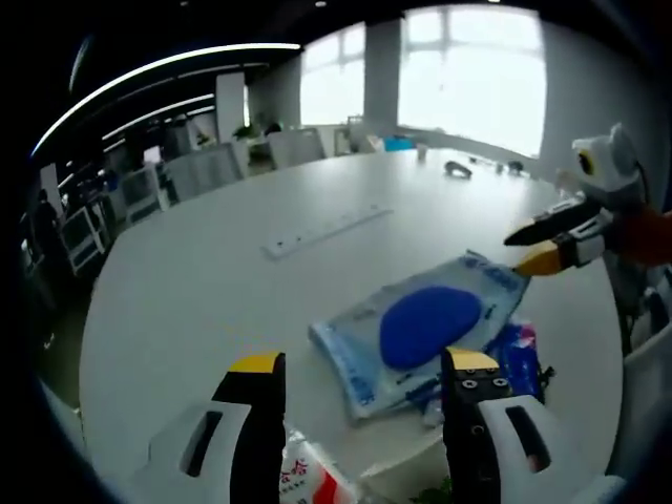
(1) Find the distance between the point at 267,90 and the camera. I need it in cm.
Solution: Around 398.6cm
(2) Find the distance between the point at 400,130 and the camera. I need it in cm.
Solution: Around 240.5cm
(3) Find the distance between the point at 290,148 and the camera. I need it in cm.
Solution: Around 130.9cm
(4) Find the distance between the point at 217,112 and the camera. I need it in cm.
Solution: Around 353.6cm
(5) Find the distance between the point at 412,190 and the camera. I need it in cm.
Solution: Around 62.1cm
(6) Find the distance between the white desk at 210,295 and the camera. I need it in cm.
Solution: Around 26.4cm
